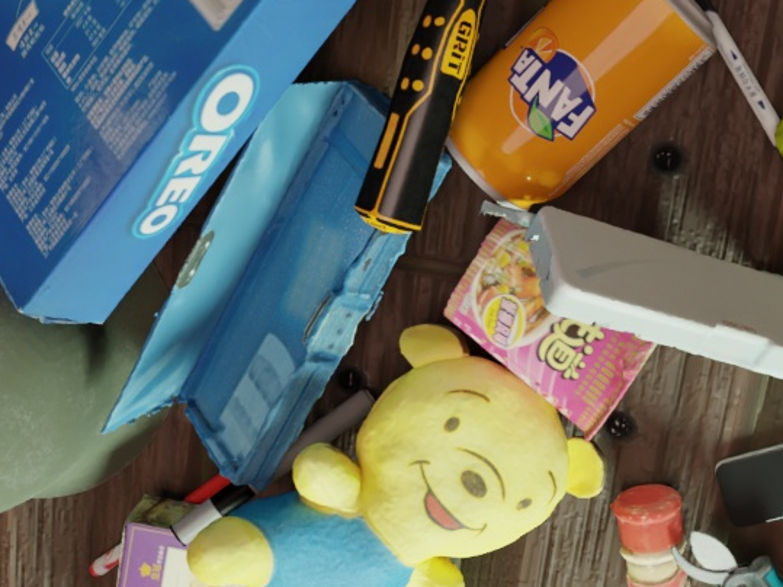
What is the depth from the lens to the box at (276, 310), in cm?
73.3
